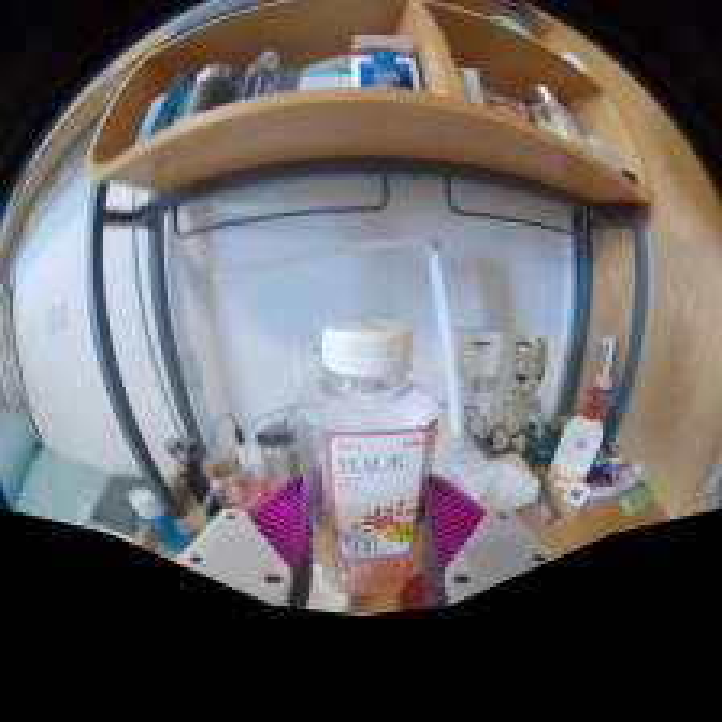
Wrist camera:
<question>Report the depth value at the spot at [340, 156].
[A] 27.5 cm
[B] 49.4 cm</question>
<answer>[A] 27.5 cm</answer>
<question>What's the distance from my viewpoint to the spot at [443, 391]?
[A] 52.8 cm
[B] 227.0 cm
[C] 109.5 cm
[D] 470.4 cm</question>
<answer>[A] 52.8 cm</answer>
<question>depth of the spot at [352, 165]
[A] 28.2 cm
[B] 18.0 cm</question>
<answer>[A] 28.2 cm</answer>
<question>Could you estimate how far the spot at [523, 323] is from the camera?
[A] 50.1 cm
[B] 25.5 cm</question>
<answer>[A] 50.1 cm</answer>
<question>How far is the spot at [285, 472] from where the picture was taken?
[A] 39.5 cm
[B] 24.2 cm</question>
<answer>[A] 39.5 cm</answer>
<question>what is distance between the spot at [285, 472] and the spot at [510, 359]
[A] 121.2 cm
[B] 38.3 cm
[C] 68.1 cm</question>
<answer>[B] 38.3 cm</answer>
<question>Determine whether the spot at [510, 359] is positioned at a distance of less than 19 cm from the camera.
[A] No
[B] Yes</question>
<answer>[A] No</answer>
<question>Find the depth of the spot at [211, 285].
[A] 43.4 cm
[B] 122.8 cm
[C] 73.0 cm</question>
<answer>[A] 43.4 cm</answer>
